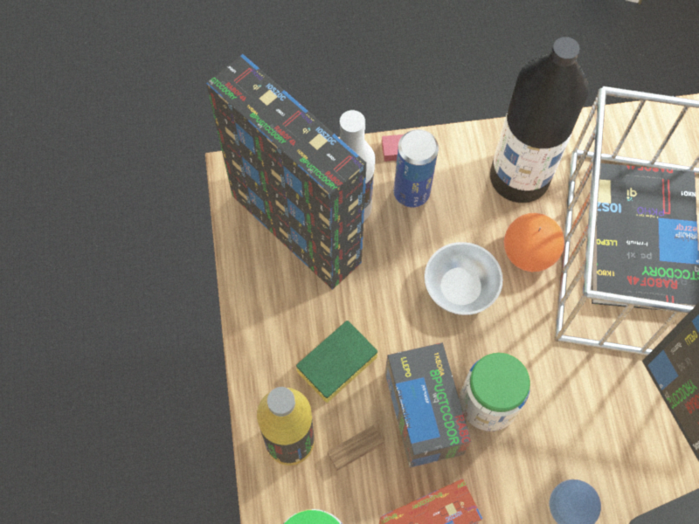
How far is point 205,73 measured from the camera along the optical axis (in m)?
2.334

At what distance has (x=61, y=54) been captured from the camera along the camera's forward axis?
7.717 feet

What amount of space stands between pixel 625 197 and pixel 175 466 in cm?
108.8

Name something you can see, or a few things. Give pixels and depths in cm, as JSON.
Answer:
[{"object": "book", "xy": [647, 235], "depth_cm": 132.5}, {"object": "ball", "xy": [575, 503], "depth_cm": 115.1}]

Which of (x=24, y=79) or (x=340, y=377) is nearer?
(x=340, y=377)

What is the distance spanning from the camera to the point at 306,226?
1208 millimetres

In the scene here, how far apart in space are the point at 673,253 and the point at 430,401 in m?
0.410

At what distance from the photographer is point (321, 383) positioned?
124.1 centimetres

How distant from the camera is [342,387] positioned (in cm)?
125.8

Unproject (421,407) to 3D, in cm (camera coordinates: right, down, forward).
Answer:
(8.8, 17.8, 117.8)

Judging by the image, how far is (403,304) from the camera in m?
1.314

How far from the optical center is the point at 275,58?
2.353 metres

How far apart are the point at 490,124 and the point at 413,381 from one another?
1.451 feet

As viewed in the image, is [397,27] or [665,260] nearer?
[665,260]

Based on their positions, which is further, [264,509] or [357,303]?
[357,303]

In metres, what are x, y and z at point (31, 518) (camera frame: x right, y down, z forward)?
(-0.633, 0.511, 1.920)

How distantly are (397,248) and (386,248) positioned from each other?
16 mm

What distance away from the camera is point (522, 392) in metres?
1.160
